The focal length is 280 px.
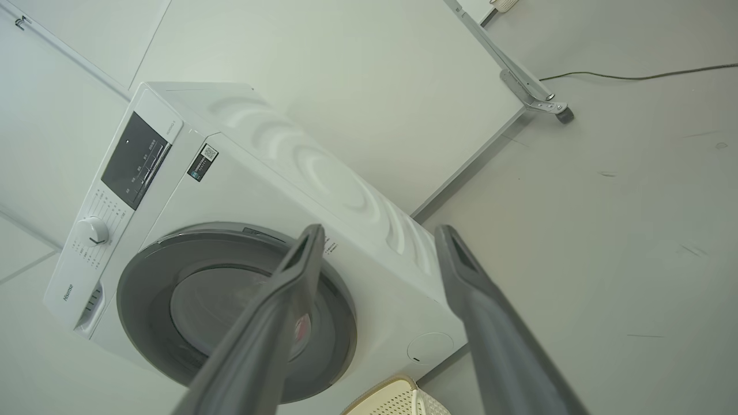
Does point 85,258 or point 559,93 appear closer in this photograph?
point 85,258

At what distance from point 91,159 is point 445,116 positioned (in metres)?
1.32

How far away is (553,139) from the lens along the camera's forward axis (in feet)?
3.08

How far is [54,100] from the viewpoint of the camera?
92.4 centimetres

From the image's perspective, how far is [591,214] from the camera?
0.66 metres

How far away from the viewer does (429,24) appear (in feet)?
2.94

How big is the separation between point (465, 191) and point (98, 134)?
1.40 m

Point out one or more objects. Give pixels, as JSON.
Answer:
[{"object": "machine", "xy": [323, 173]}]

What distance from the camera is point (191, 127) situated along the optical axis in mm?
435

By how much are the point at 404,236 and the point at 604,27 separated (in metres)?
1.20

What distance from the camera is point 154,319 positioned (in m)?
0.59

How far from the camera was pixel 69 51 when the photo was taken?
2.821 ft

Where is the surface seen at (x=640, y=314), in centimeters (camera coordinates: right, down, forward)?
(46.2, 14.5, 46.6)

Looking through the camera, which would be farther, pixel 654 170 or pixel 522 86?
pixel 522 86

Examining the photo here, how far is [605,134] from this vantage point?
77.5cm

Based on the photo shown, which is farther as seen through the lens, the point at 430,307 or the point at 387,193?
the point at 387,193

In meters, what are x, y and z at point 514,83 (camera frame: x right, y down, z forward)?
(0.522, -0.522, 1.008)

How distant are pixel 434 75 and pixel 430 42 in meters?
0.10
